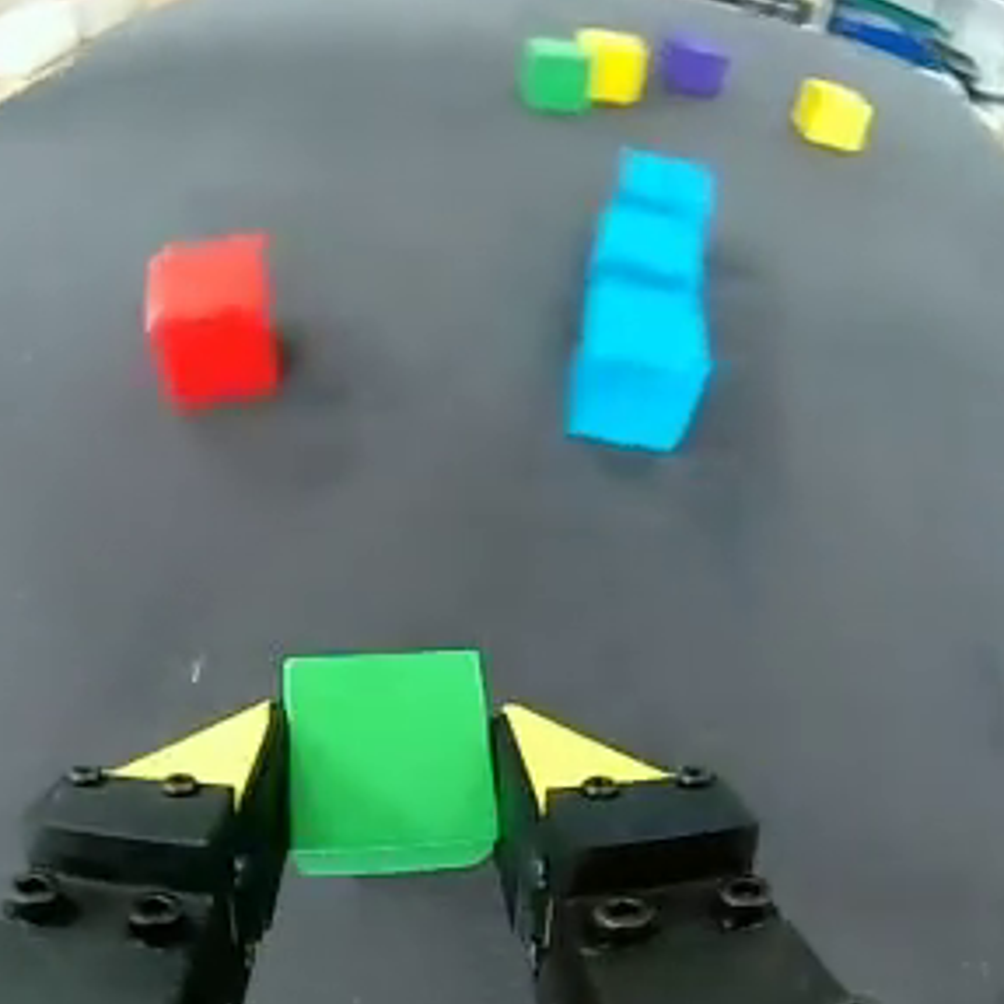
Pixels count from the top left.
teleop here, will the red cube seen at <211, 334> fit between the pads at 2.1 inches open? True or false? true
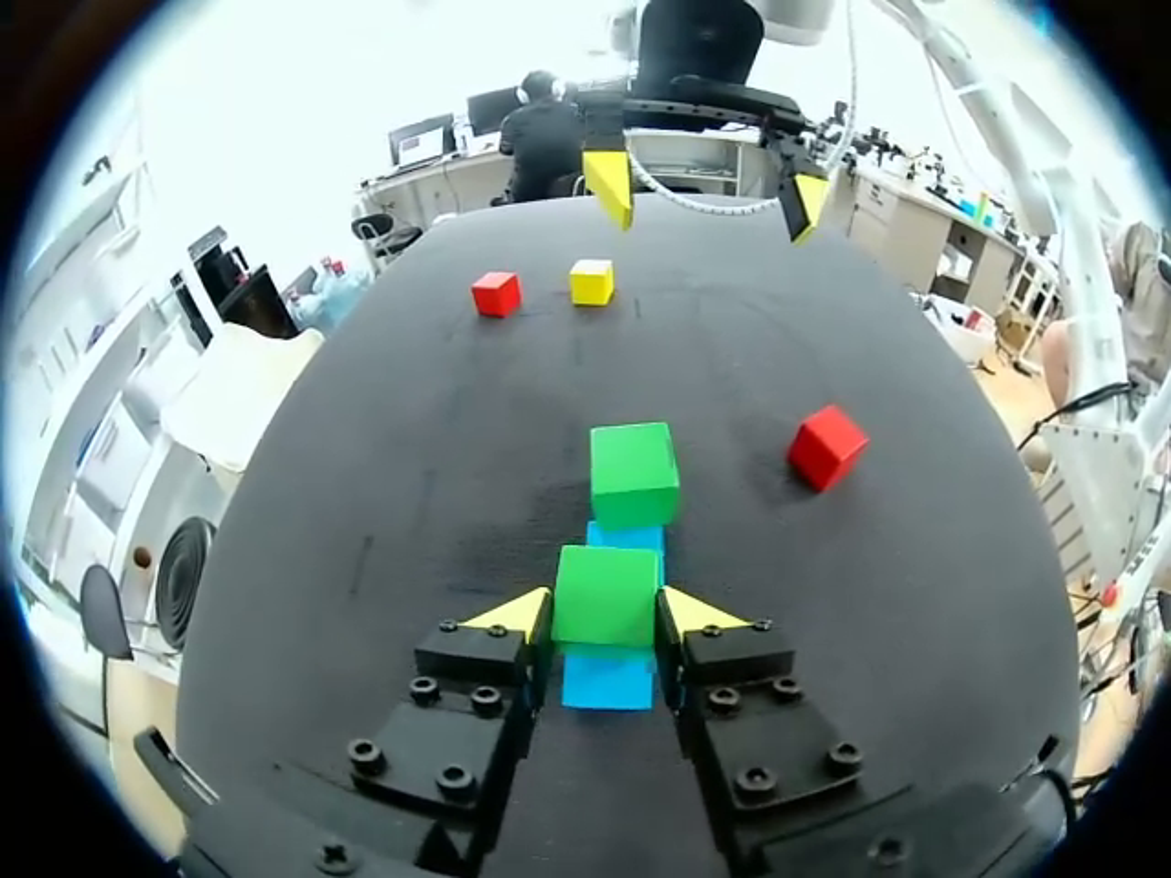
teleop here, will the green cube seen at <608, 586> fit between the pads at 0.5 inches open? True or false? false
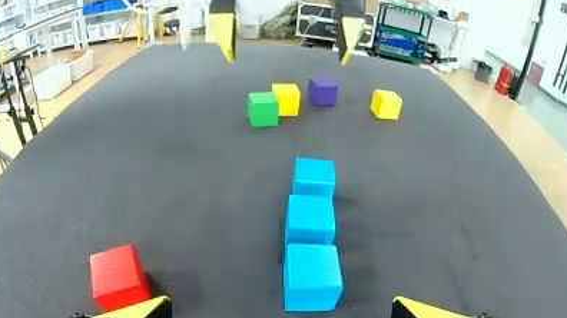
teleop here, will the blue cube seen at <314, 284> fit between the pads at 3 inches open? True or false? true
